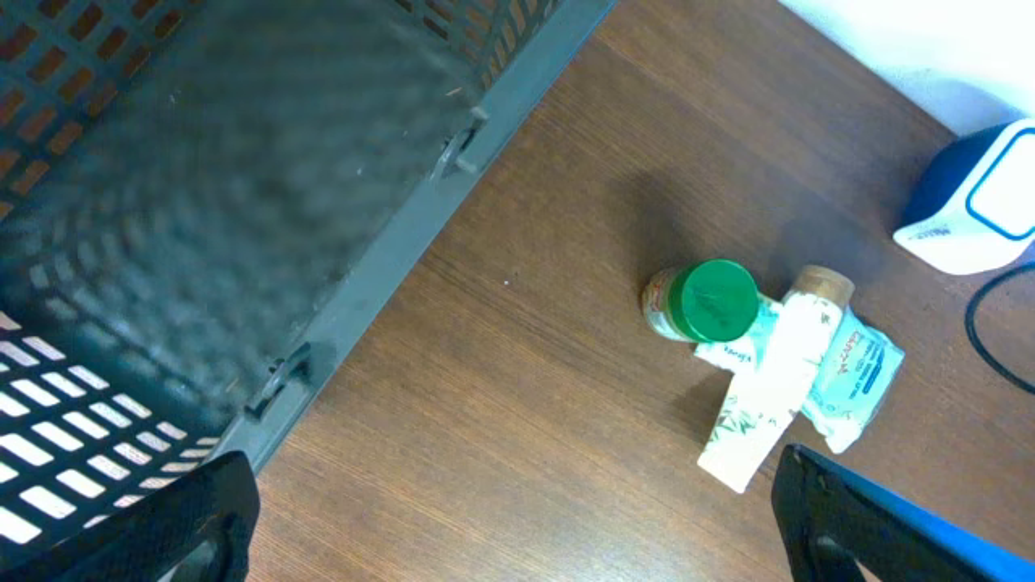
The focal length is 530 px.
Give me the longest visible dimension of the jar. -> 9.6 cm
gripper aperture needed for the jar? -> 5.9 cm
Depth estimate for the jar, please. -> 40.5 cm
